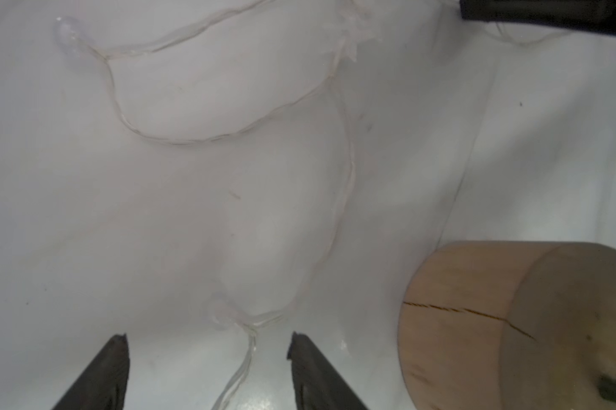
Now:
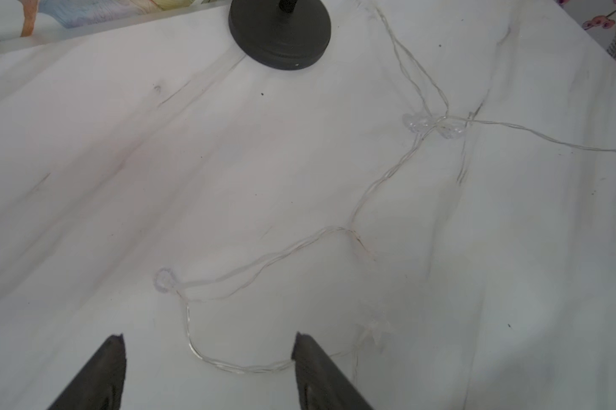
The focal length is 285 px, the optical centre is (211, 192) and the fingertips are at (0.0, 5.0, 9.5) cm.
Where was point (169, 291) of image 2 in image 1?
[77, 47]
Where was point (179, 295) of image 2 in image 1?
[93, 53]
